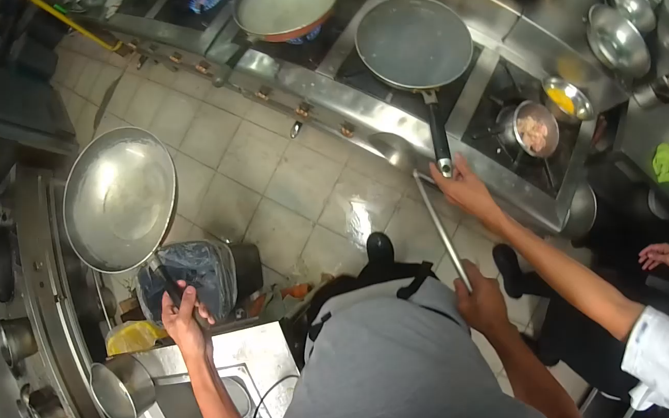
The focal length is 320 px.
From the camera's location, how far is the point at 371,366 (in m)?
0.304

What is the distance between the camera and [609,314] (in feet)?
1.047

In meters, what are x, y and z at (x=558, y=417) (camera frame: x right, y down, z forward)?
(0.301, 0.289, 0.284)

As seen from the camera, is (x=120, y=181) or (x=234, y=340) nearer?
(x=120, y=181)

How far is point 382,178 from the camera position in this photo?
148.1 centimetres

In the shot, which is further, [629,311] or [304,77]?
[304,77]

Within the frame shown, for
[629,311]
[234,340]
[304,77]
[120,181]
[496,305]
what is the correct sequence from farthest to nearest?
[304,77], [234,340], [120,181], [496,305], [629,311]

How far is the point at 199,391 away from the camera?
41.1 centimetres

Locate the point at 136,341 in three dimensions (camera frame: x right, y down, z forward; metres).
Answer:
(-0.809, 0.493, 0.998)

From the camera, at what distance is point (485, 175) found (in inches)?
28.08

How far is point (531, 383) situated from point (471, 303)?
0.174m

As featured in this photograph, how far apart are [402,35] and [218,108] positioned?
127.3 cm

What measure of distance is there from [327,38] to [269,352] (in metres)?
0.795

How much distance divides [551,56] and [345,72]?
622 mm

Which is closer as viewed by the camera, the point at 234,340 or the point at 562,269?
the point at 562,269

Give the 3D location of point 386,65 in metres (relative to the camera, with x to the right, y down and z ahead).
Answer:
(0.114, -0.345, 0.694)

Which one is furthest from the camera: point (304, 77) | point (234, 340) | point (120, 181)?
point (304, 77)

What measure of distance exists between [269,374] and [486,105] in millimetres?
842

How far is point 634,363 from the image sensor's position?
0.869 ft

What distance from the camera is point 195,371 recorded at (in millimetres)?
421

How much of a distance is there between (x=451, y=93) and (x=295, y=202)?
0.962 meters

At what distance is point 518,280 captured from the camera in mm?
1285

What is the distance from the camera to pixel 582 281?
14.21 inches
